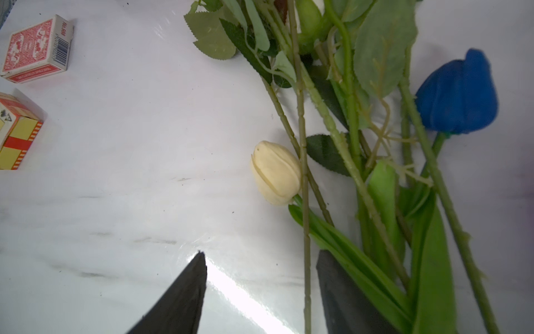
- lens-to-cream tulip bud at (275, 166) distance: 120 millimetres
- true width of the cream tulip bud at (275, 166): 32 millimetres
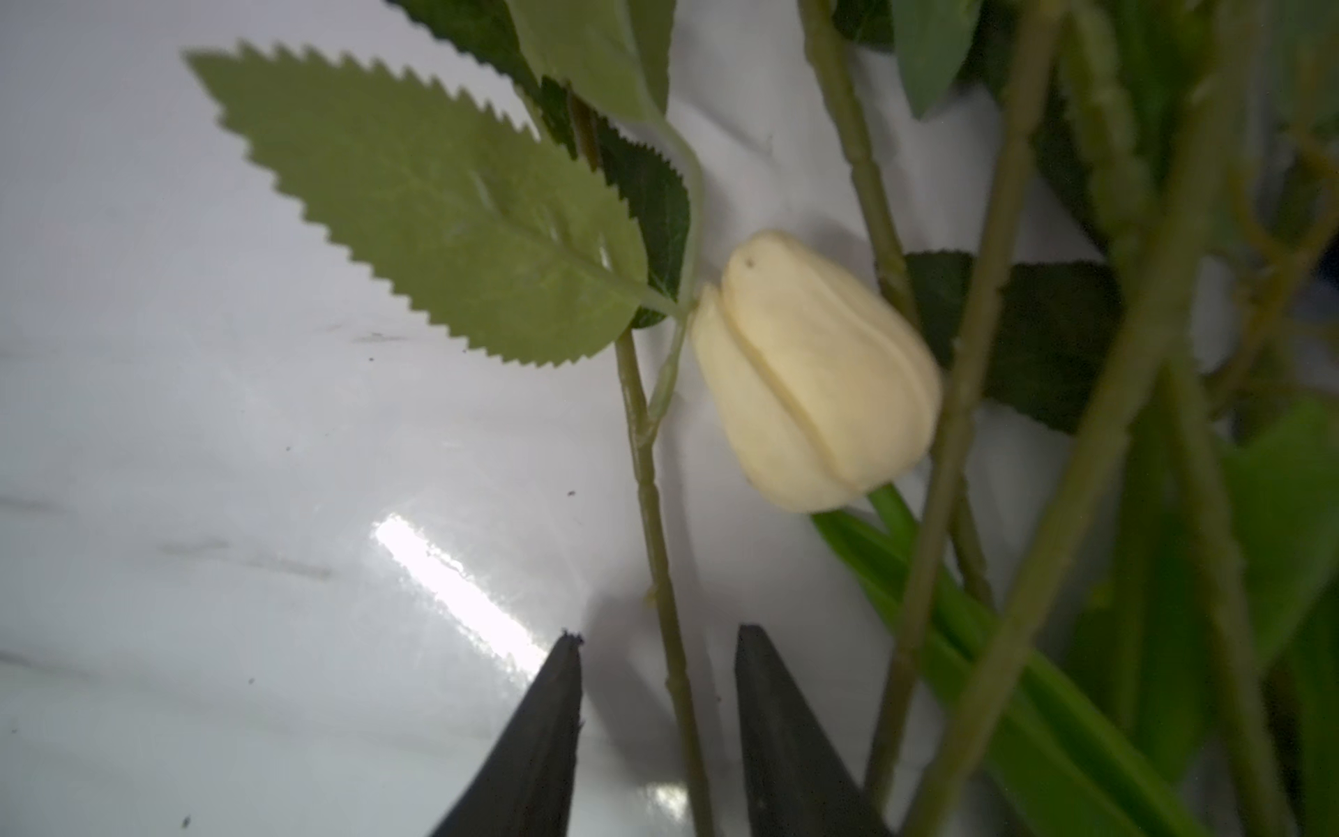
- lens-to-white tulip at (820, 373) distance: 66 millimetres
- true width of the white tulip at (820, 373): 29 millimetres
